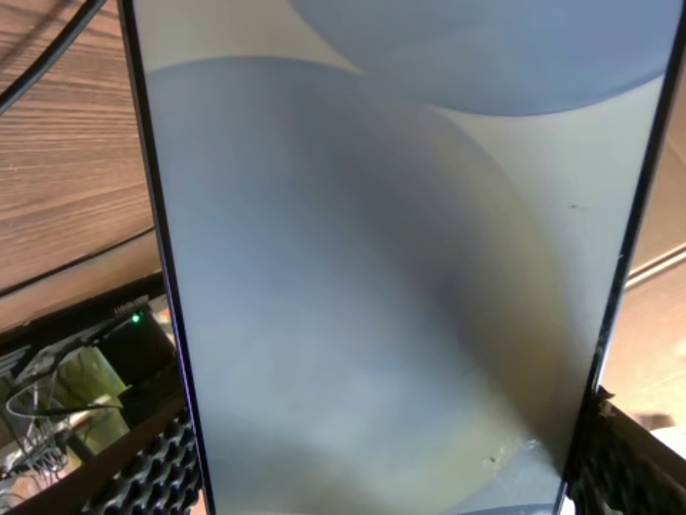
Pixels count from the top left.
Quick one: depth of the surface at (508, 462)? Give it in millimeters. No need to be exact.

roughly 88 mm

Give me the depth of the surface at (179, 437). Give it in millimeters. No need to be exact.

roughly 78 mm

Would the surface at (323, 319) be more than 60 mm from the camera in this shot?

yes

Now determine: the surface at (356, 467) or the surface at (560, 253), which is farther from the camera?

the surface at (356, 467)

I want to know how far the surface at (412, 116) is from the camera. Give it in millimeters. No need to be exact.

roughly 65 mm

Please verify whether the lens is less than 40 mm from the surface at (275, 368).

no

